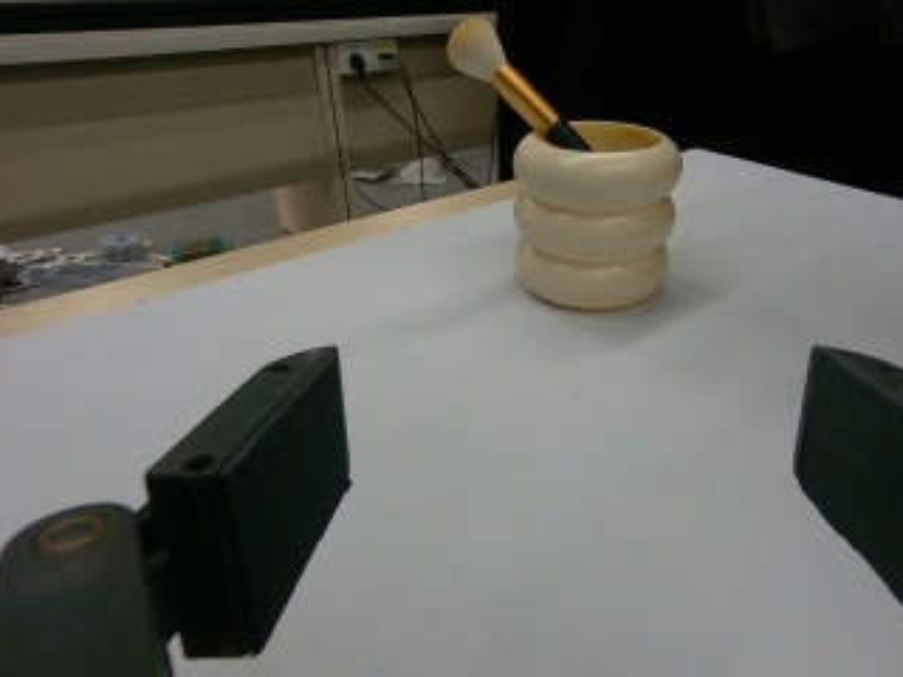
width of the cup? In mm, please. 98 millimetres.
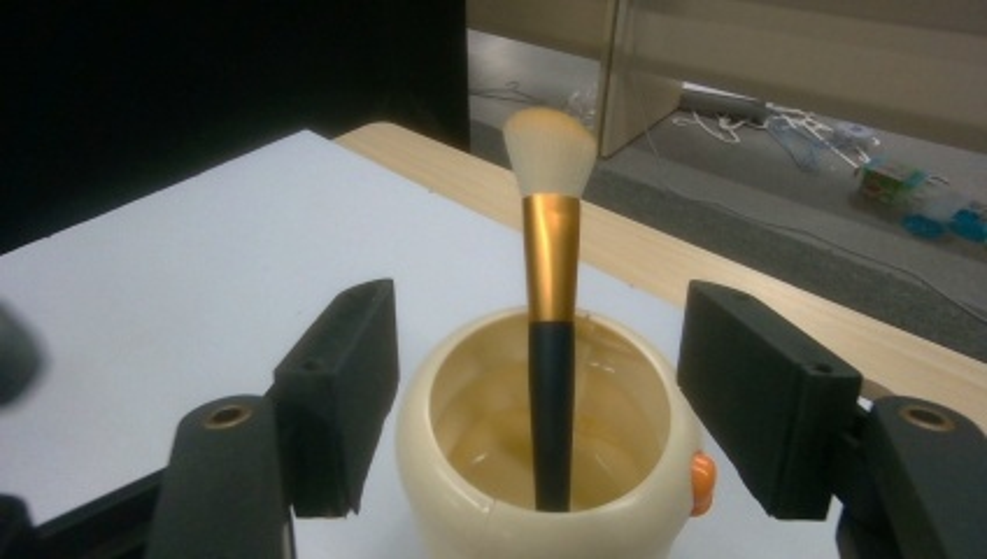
width of the gold ferrule? In mm, please. 19 millimetres.
